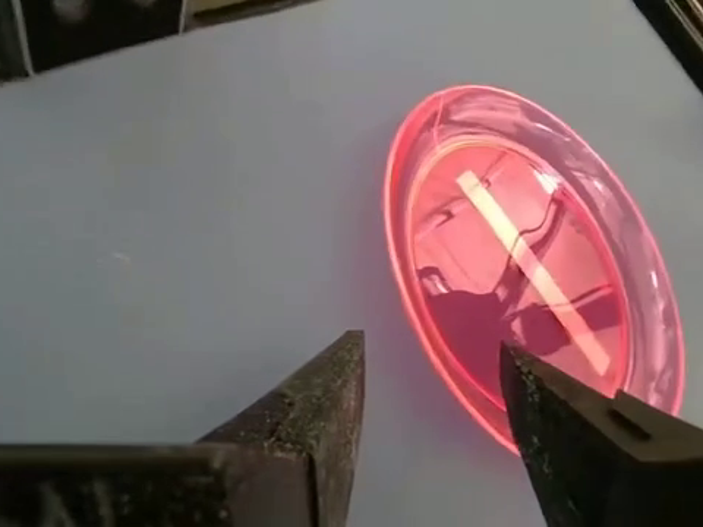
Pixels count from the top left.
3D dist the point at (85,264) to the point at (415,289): 9.1cm
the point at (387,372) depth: 14.1cm
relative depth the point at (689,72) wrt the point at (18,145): 27.2cm
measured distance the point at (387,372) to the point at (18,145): 11.1cm
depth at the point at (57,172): 11.9cm
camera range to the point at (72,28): 11.8cm
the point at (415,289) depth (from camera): 15.2cm
